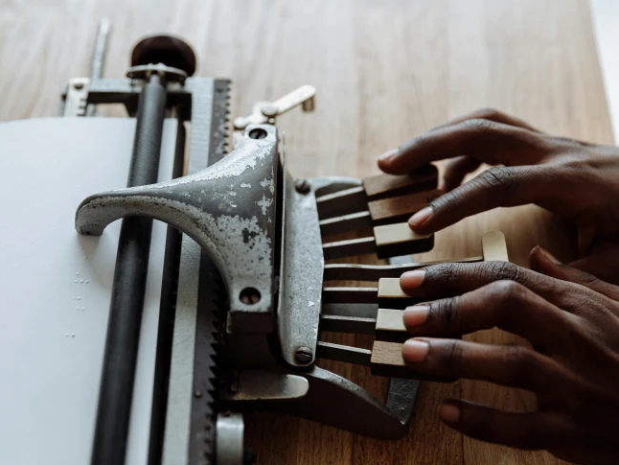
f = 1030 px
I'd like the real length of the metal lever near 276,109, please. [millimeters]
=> Probably 50 millimeters.
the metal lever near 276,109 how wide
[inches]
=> That'd be about 0.3 inches.
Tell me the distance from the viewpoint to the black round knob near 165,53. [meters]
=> I'd estimate 0.581 meters.
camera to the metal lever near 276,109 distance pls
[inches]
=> The metal lever near 276,109 sits about 22.3 inches away.
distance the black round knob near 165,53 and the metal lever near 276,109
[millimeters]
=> Straight line: 72 millimeters.
